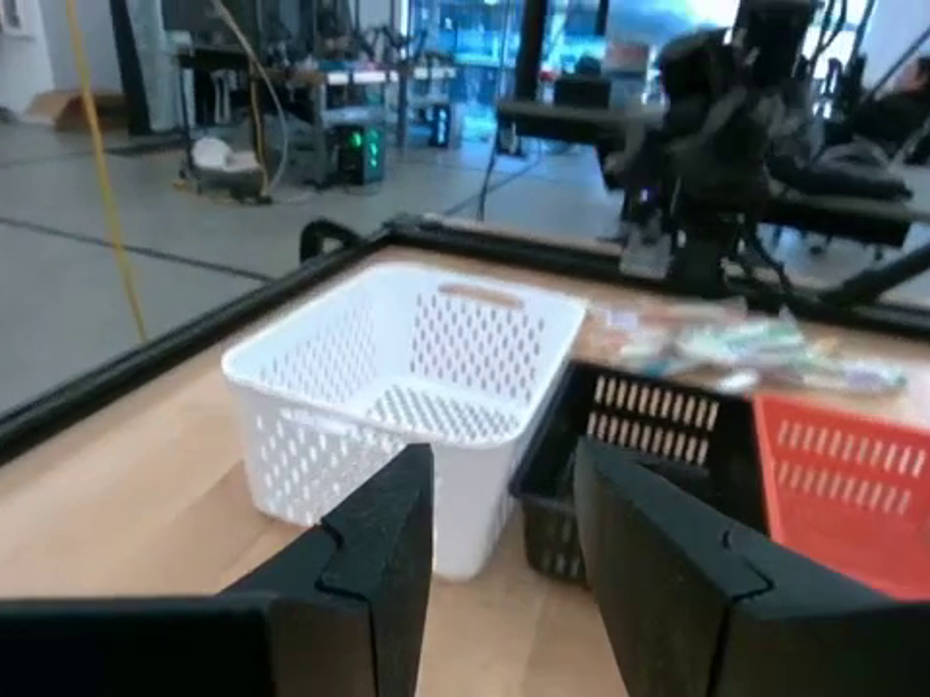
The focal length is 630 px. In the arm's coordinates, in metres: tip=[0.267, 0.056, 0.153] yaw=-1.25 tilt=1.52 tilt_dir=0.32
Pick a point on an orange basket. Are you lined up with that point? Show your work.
Orange basket: pixel (892, 504)
Spot straight below the gripper: below the image
Error right in the image: about 0.257 m
Error up in the image: about 0.200 m
Image right, in the arm's axes = (cos(yaw), sin(yaw)) = (cos(-1.25), sin(-1.25)) = (0.315, -0.949)
Image up, in the arm's axes = (-sin(yaw), cos(yaw)) = (0.949, 0.315)
Move = error right * image right + error up * image up = 0.257 * (0.315, -0.949) + 0.200 * (0.949, 0.315) = (0.271, -0.181) m
Target = tip + move = (0.267, 0.056) + (0.271, -0.181) = (0.538, -0.125) m
Length of the move = sqrt(0.271^2 + (-0.181)^2) = 0.326 m
Lined up (within 0.02 m)? 0.326 >= 0.02, so no
